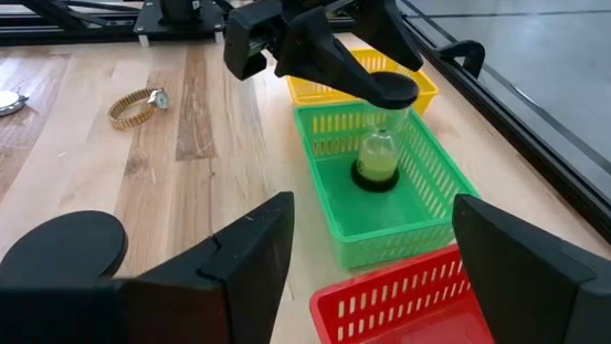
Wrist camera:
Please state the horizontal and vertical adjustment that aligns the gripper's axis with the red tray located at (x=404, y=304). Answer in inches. 1.2 in to the right / 4.7 in down.
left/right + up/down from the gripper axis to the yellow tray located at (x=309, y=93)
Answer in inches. 1.9 in to the left / 1.5 in down.
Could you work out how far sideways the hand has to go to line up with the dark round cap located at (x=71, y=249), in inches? 5.1 in to the left.
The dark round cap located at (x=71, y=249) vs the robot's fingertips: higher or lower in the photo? Lower.
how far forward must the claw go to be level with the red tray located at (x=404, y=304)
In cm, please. 8.4 cm.
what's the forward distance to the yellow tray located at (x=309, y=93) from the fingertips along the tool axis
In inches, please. 13.1 in.
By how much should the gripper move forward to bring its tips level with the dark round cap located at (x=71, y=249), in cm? 3.6 cm.
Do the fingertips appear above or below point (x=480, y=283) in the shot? Above.
